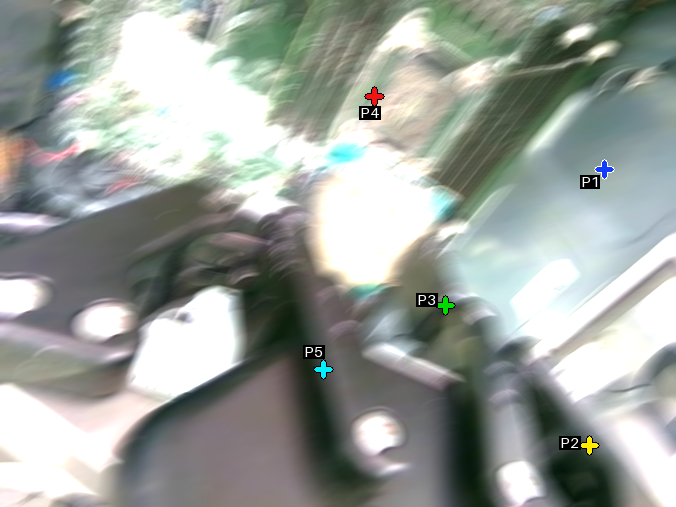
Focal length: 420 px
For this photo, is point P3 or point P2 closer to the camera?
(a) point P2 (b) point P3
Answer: (a) point P2
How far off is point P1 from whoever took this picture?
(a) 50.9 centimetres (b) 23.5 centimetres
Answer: (b) 23.5 centimetres
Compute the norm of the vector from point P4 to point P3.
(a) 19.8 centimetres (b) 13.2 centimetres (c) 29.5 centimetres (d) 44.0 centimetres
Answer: (a) 19.8 centimetres
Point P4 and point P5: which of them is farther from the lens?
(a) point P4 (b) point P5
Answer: (a) point P4
